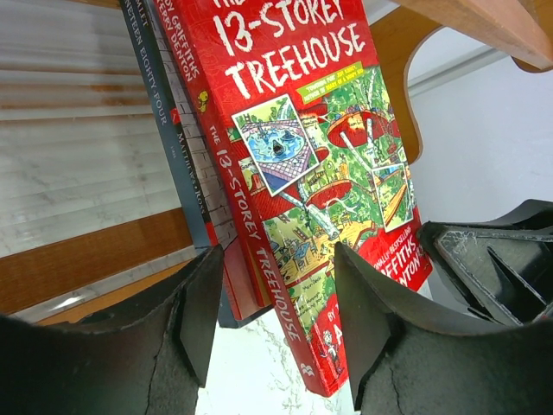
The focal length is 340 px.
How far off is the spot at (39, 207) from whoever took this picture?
25.5 cm.
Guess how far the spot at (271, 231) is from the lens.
14.4 cm.
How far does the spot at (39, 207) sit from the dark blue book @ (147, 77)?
16.6 cm.
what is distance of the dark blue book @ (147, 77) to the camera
15.8 cm.
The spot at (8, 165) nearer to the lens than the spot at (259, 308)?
No.
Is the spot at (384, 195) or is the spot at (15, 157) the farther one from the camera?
The spot at (15, 157).
